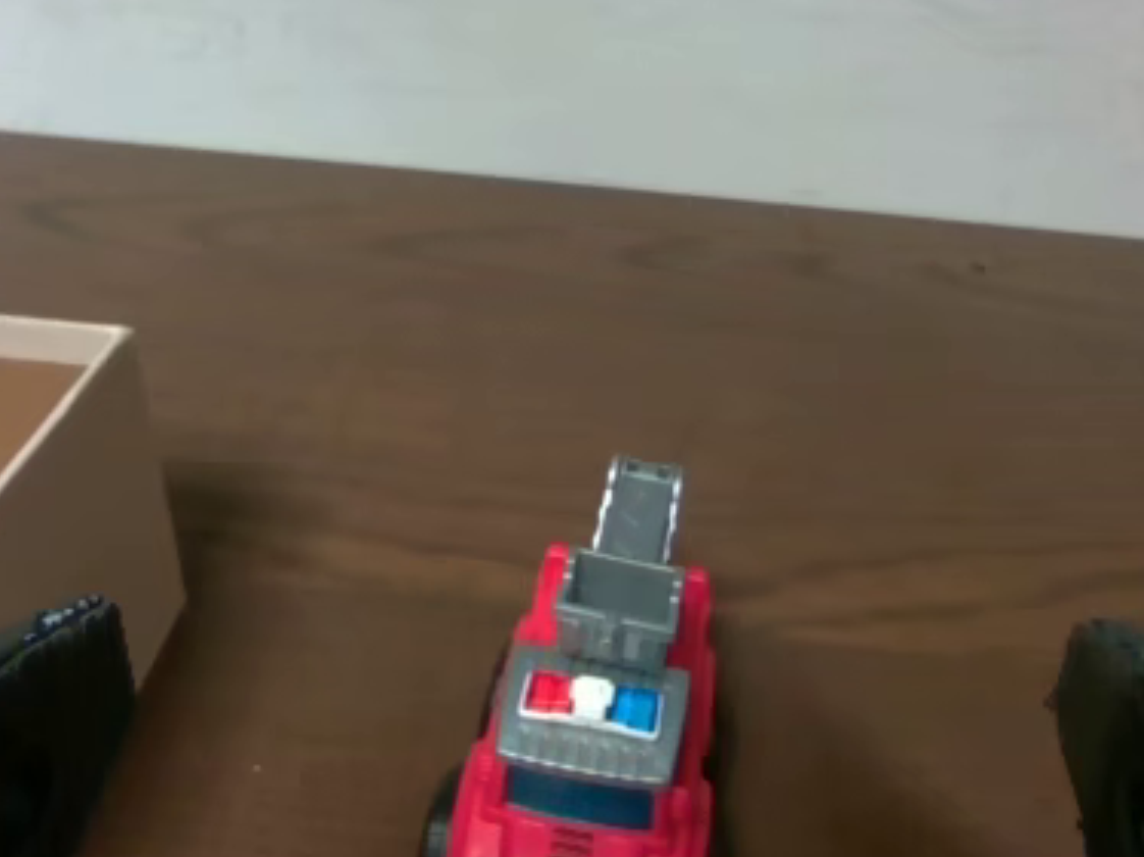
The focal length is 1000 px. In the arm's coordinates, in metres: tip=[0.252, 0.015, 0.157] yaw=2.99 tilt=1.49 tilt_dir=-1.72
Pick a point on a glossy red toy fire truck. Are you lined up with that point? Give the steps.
Glossy red toy fire truck: at (591, 742)
Going straight down, the gripper lands: below the image
Offset right in the image: about 0.002 m
Offset up in the image: about 0.072 m
Image right, in the arm's axes = (cos(yaw), sin(yaw)) = (cos(2.99), sin(2.99)) = (-0.989, 0.151)
Image up, in the arm's axes = (-sin(yaw), cos(yaw)) = (-0.151, -0.989)
Move = offset right * image right + offset up * image up = 0.002 * (-0.989, 0.151) + 0.072 * (-0.151, -0.989) = (-0.013, -0.071) m
Target = tip + move = (0.252, 0.015) + (-0.013, -0.071) = (0.239, -0.056) m
Distance to move = sqrt((-0.013)^2 + (-0.071)^2) = 0.072 m
Lined up (within 0.02 m)? 0.072 >= 0.02, so no
